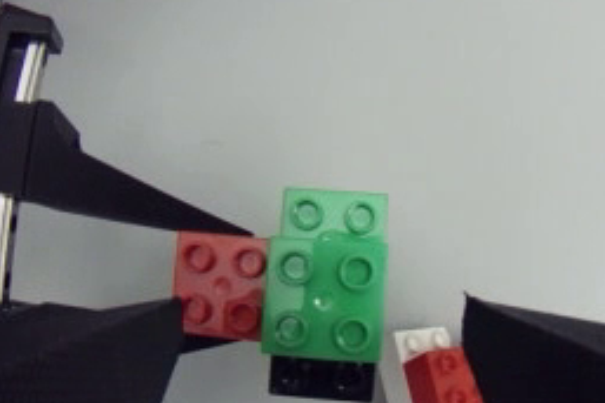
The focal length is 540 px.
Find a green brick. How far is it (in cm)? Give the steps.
Pixel: (328, 272)
Endpoints: (320, 359), (328, 234)
Span in the image = √((328 - 320)² + (359 - 234)²) = 125 px
True span ≈ 3.2 cm
Distance from the camera = focal length × true span / span in the image = 540 × 3.2 / 125 = 13.8 cm
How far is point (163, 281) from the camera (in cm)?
36.4
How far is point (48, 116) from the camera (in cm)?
14.6
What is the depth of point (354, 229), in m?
0.153
